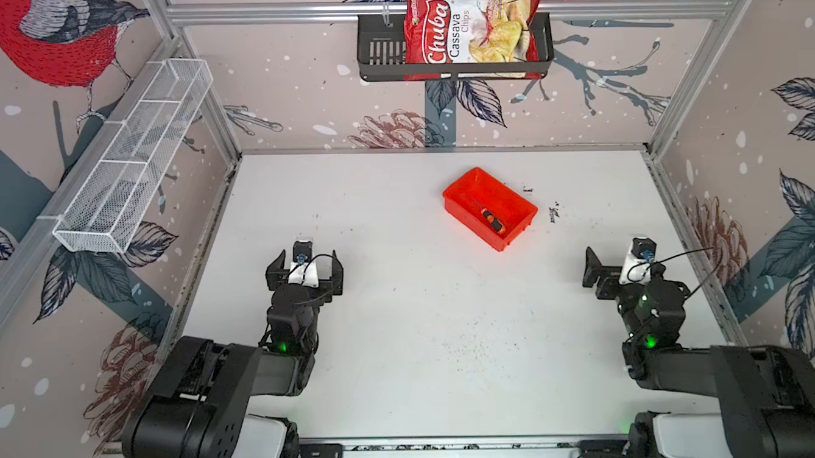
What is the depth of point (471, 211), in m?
1.03
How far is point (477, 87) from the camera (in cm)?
114.3
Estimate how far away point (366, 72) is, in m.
0.93
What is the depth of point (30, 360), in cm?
64.2
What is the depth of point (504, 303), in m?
0.94
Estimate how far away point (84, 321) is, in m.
0.74
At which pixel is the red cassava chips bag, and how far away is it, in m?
(444, 25), 0.890 m
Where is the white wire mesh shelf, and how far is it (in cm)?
(104, 216), 70.7 cm
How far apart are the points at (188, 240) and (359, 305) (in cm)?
47.9
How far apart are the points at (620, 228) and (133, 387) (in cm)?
109.9
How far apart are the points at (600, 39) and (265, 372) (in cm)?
96.7
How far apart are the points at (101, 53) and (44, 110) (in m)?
0.16
